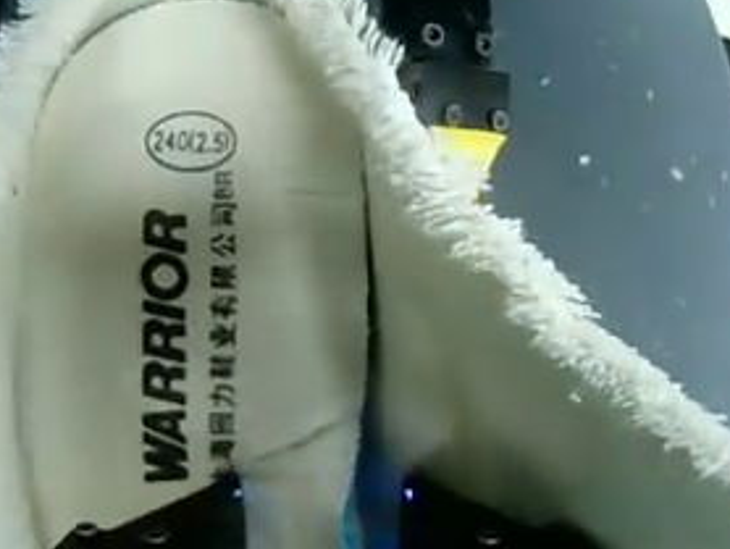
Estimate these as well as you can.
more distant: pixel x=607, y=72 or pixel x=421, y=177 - Pixel x=607, y=72.
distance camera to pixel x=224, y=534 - 8.8 centimeters.
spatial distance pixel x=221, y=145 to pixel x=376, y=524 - 8.0 centimeters.
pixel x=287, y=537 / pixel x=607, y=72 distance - 16.7 centimeters.
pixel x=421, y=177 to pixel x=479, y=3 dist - 5.3 centimeters.
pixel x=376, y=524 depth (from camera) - 10.5 centimeters.
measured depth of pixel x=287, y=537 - 10.1 centimeters.
